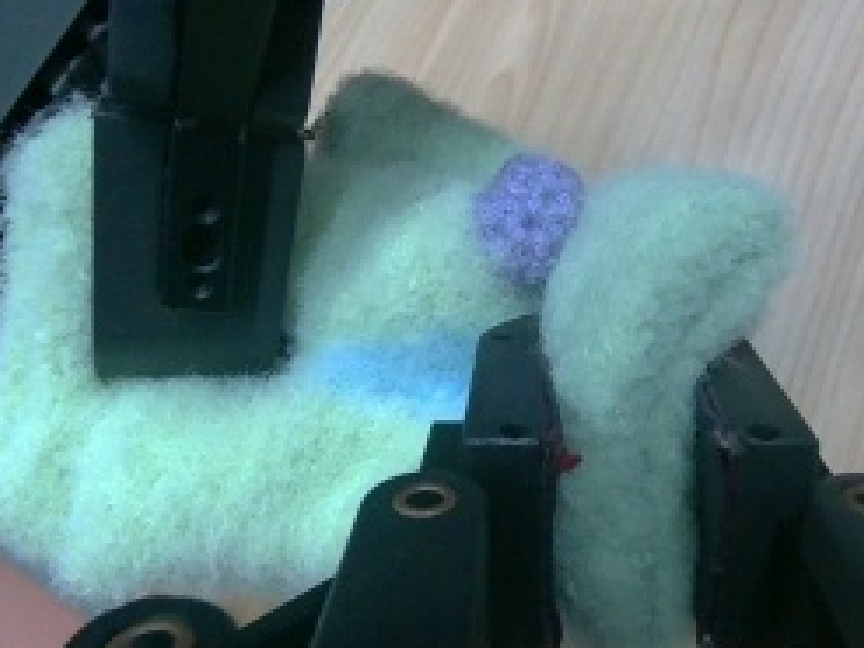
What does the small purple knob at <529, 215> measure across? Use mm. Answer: about 13mm
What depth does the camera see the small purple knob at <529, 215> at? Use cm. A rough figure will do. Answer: about 10cm
